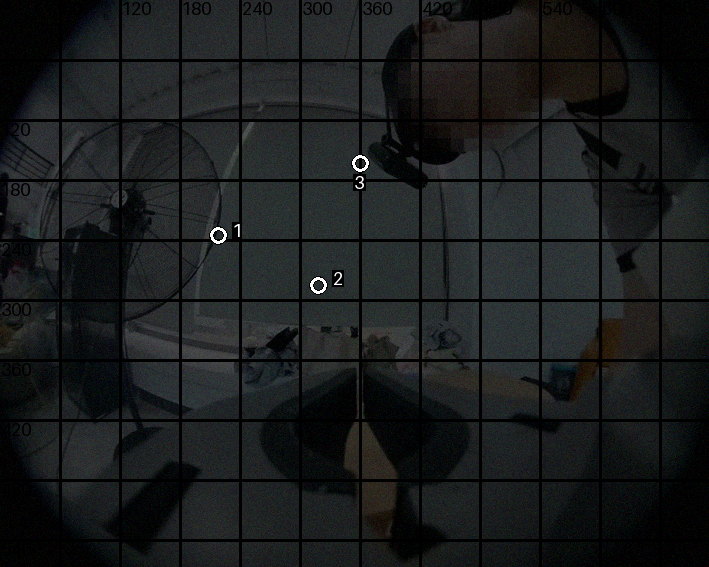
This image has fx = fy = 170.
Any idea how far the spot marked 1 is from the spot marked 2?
739 millimetres
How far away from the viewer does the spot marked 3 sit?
1123 millimetres
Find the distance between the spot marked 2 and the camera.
1016 millimetres
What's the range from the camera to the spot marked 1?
877 millimetres
